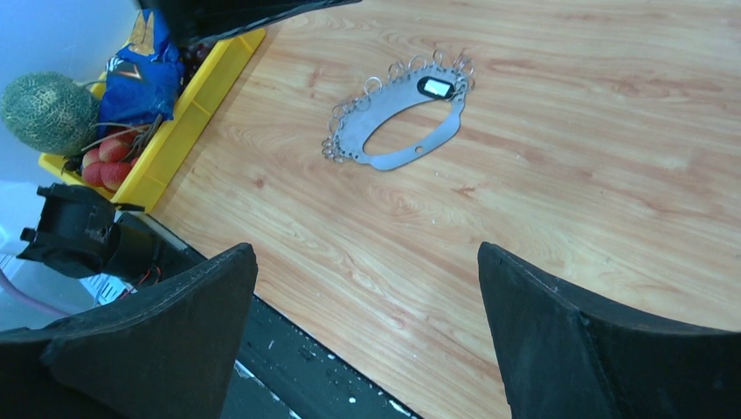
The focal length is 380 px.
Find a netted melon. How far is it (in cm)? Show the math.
Location: (50, 108)
Endpoints: (43, 152), (53, 73)
Span in the image = √((53 − 43)² + (152 − 73)²) = 80 px
Actual span ≈ 11.1 cm
Depth = focal length × actual span / span in the image = 380 × 11.1 / 80 = 52.7 cm
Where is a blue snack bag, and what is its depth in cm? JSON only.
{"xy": [145, 69], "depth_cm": 50.6}
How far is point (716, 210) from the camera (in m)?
0.296
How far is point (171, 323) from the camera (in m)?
0.086
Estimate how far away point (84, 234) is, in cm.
38.9
